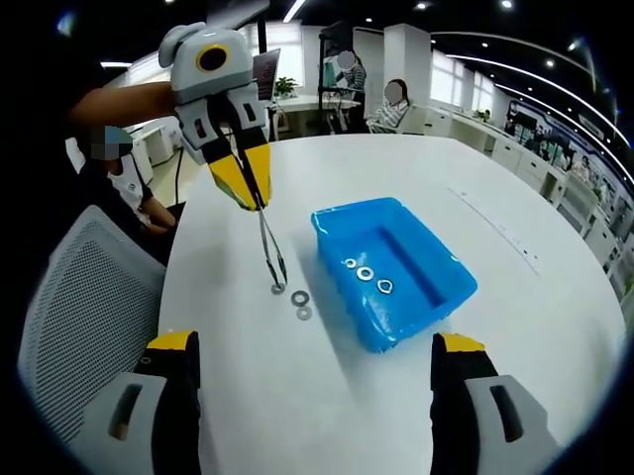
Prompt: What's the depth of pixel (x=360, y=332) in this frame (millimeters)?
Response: 188

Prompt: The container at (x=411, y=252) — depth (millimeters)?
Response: 251

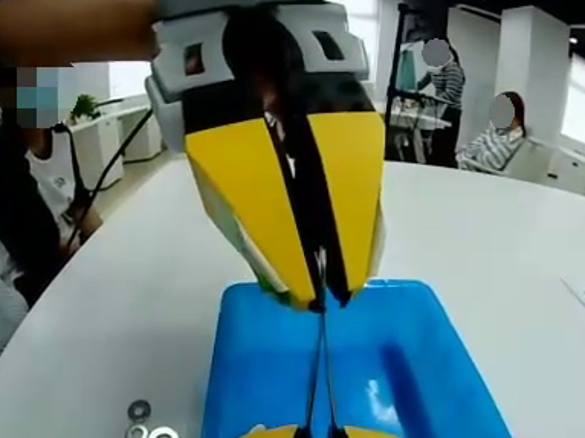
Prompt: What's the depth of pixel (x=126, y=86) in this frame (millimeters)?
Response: 3876

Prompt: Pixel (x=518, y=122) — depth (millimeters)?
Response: 1539

